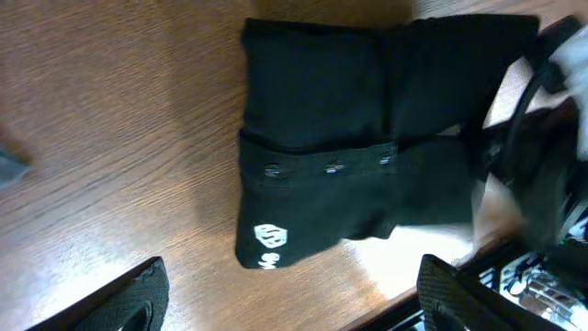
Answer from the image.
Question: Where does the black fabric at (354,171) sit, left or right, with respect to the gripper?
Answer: right

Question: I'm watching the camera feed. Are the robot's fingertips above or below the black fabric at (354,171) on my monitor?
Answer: below

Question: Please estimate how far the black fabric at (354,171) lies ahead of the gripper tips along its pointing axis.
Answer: around 0.122 meters

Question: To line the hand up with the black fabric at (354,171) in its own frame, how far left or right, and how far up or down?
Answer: right 0.043 meters and down 0.027 meters

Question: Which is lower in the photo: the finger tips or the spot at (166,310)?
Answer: the spot at (166,310)

